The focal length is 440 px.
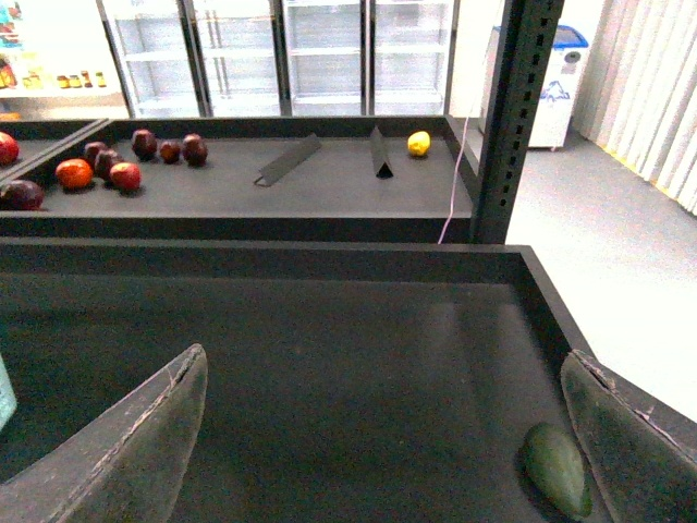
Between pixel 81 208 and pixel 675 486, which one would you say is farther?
pixel 81 208

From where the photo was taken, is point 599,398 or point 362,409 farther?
point 362,409

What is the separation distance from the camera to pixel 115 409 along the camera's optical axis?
0.074 m

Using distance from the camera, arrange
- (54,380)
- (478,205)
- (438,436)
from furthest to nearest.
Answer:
(478,205), (54,380), (438,436)

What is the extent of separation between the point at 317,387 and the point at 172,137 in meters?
1.301

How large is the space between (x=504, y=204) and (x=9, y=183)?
45.29 inches

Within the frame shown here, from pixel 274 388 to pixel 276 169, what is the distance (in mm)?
802

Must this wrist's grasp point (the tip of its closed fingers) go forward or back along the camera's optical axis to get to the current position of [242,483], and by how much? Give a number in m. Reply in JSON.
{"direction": "forward", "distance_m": 0.389}

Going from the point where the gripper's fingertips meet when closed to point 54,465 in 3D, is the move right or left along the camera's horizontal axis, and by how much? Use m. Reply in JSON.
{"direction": "left", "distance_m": 0.051}

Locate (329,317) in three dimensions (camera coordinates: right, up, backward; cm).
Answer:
(-3.2, -8.6, -73.1)

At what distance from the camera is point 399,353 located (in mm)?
659

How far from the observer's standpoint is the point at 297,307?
0.754 meters

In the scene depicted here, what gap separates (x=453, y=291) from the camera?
79.1 centimetres

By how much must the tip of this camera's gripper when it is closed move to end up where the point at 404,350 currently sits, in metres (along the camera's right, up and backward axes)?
(0.078, -0.106, -0.566)

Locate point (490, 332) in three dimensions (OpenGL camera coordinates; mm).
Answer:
(230, -107, -699)

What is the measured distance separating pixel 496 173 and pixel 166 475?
29.22 inches

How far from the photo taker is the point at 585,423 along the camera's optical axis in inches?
3.59

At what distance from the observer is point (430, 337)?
2.262 ft

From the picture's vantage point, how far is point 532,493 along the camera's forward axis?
0.472 metres

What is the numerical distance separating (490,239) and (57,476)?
0.811m

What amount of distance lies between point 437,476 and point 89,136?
1.468 meters

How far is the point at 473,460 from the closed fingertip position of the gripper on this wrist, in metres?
0.478

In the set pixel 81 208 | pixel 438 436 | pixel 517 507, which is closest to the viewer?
pixel 517 507

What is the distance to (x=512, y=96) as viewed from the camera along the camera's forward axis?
0.655 metres

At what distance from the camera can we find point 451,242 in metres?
0.890

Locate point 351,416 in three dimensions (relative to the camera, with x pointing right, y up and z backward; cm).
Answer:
(0.4, -19.6, -56.5)
